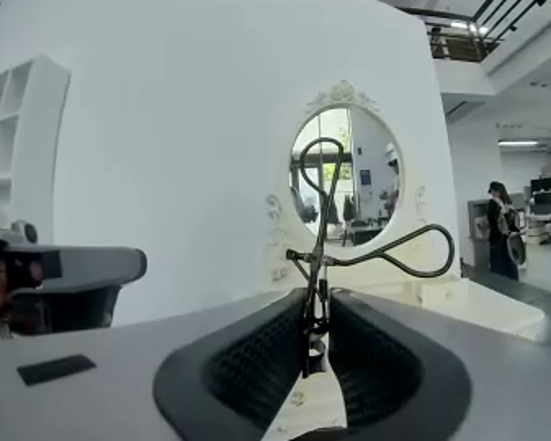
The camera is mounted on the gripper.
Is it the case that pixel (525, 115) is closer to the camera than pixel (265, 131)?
No.

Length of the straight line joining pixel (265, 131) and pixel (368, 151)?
41.8 centimetres.

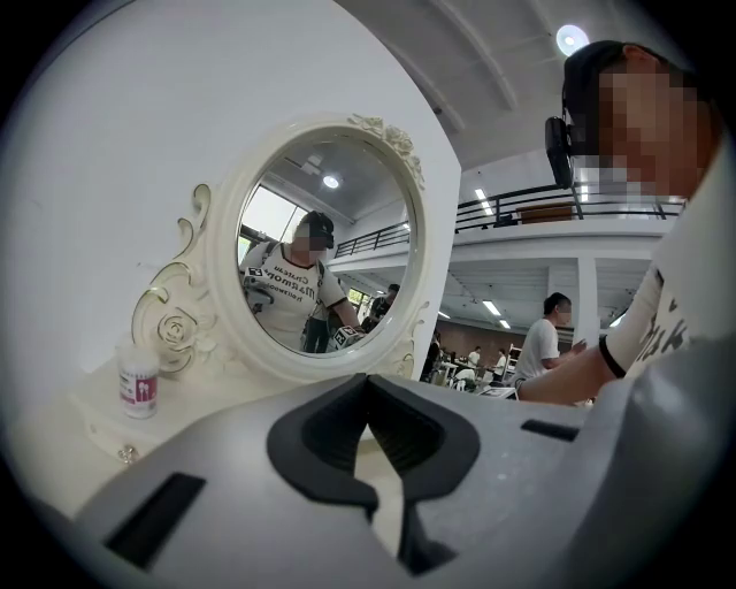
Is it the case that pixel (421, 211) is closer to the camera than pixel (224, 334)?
No.

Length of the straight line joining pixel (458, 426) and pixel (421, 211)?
55.2 centimetres.

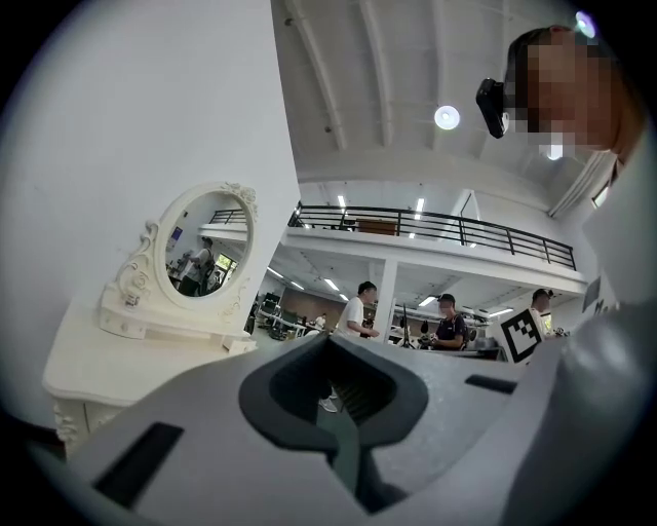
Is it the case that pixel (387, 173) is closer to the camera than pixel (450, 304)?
No.

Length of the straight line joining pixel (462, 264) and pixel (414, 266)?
93.3 centimetres.

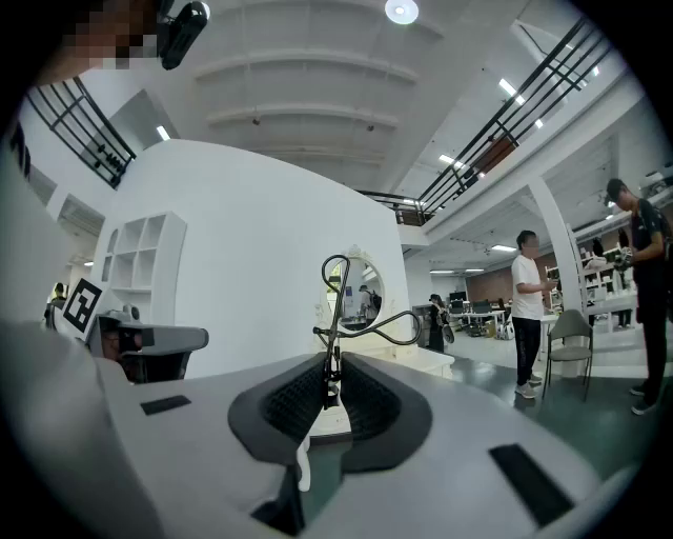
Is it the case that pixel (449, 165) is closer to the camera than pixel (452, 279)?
Yes.

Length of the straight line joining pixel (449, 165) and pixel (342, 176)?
341.0 centimetres.

